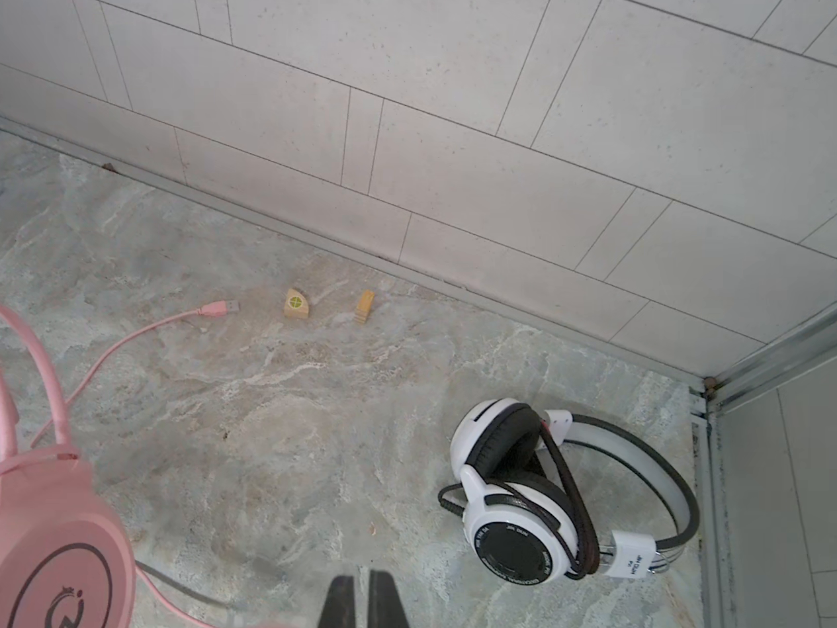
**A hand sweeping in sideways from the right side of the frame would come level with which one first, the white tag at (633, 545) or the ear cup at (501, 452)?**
The white tag.

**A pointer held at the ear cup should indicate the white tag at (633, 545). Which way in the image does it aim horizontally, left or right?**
Right.

